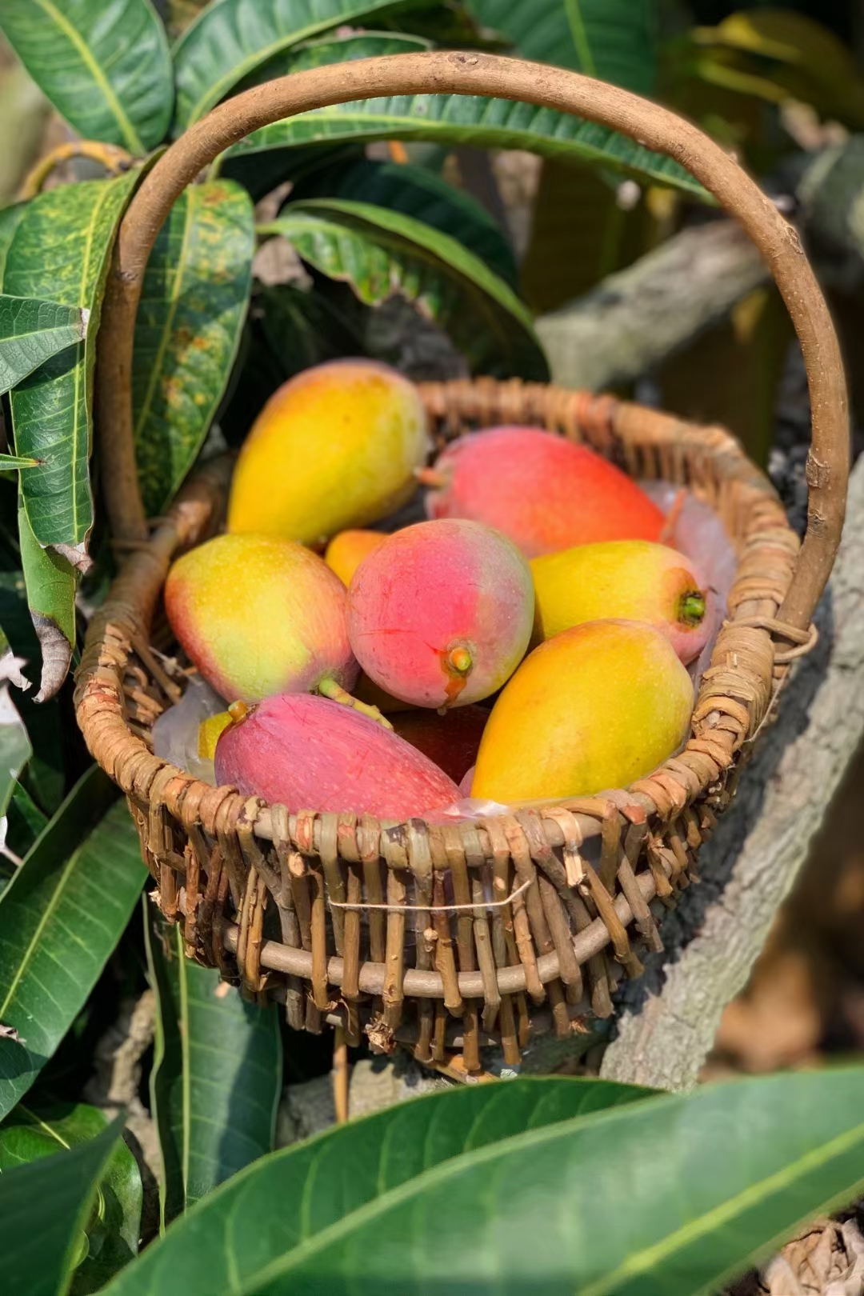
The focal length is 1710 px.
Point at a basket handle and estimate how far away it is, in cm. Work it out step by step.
Pixel: (502, 87)
Opposite edges: (139, 196), (828, 315)
Apparent size = √((828 − 139)² + (315 − 196)²) = 699 px
True size ≈ 25.1 cm
Depth = focal length × true size / apparent size = 1710 × 25.1 / 699 = 61.4 cm
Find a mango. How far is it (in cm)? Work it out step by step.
Pixel: (539, 491)
Opposite edges: (420, 470), (663, 520)
Apparent size = √((663 − 420)² + (520 − 470)²) = 248 px
True size ≈ 10.9 cm
Depth = focal length × true size / apparent size = 1710 × 10.9 / 248 = 75.2 cm
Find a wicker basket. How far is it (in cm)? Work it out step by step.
Pixel: (512, 870)
Opposite edges: (380, 1041), (574, 77)
Apparent size = √((574 − 380)² + (1041 − 77)²) = 983 px
True size ≈ 34.7 cm
Depth = focal length × true size / apparent size = 1710 × 34.7 / 983 = 60.4 cm
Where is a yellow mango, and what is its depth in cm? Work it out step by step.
Pixel: (586, 714)
Opposite edges: (472, 784), (677, 658)
Apparent size = √((677 − 472)² + (784 − 658)²) = 241 px
True size ≈ 8.7 cm
Depth = focal length × true size / apparent size = 1710 × 8.7 / 241 = 61.7 cm
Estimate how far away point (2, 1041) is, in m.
0.652
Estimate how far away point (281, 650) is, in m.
0.660
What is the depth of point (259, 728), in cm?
61.3
